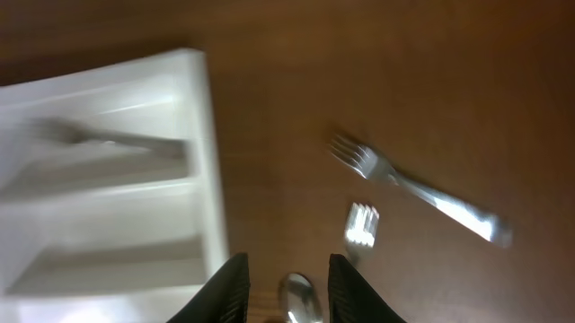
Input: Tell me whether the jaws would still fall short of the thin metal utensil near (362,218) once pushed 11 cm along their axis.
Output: yes
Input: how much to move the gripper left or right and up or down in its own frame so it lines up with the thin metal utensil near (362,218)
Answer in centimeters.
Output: Shift 7.6 cm right and 10.2 cm down.
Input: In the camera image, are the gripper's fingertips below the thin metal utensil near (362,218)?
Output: Yes.
